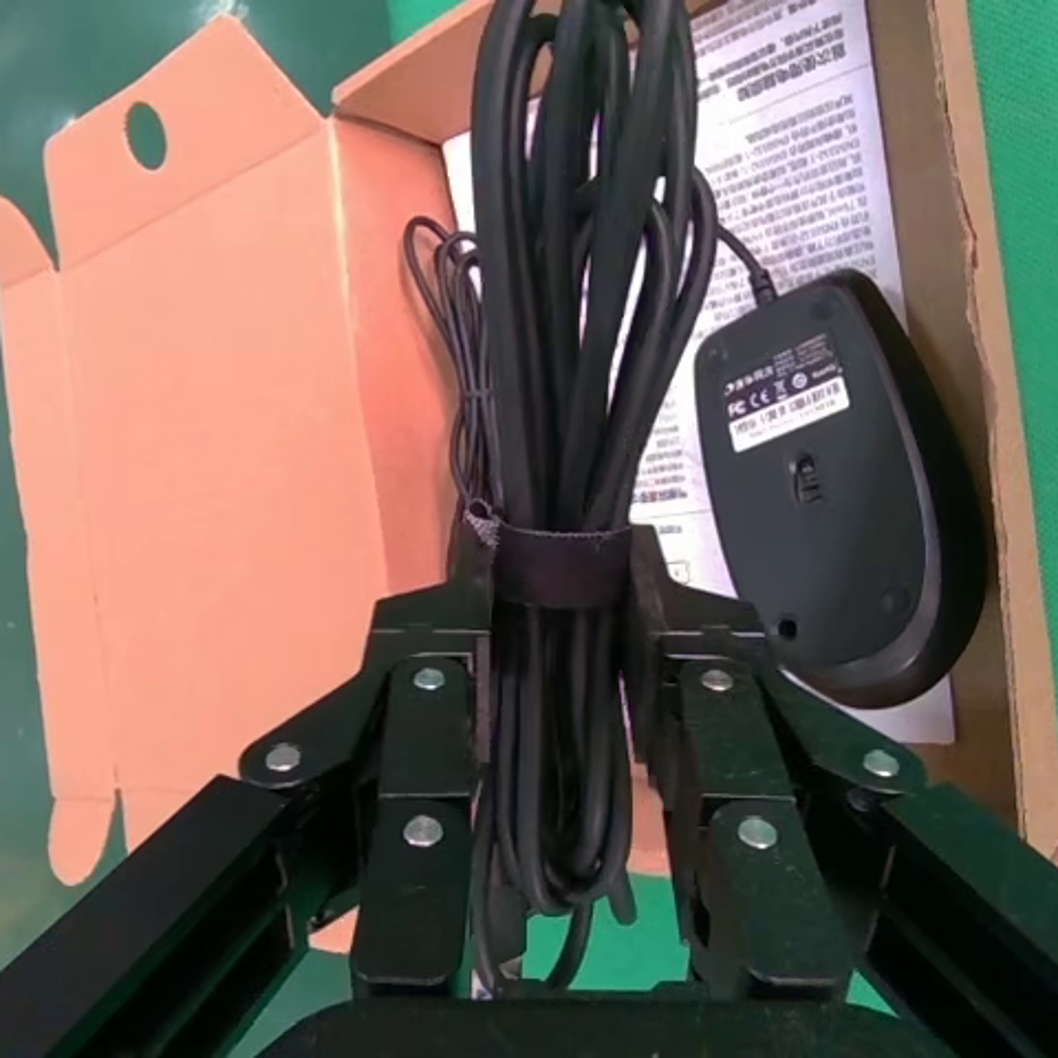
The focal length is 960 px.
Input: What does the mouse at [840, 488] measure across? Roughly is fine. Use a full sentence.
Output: From the image, the width of the mouse at [840, 488] is estimated at 0.06 m.
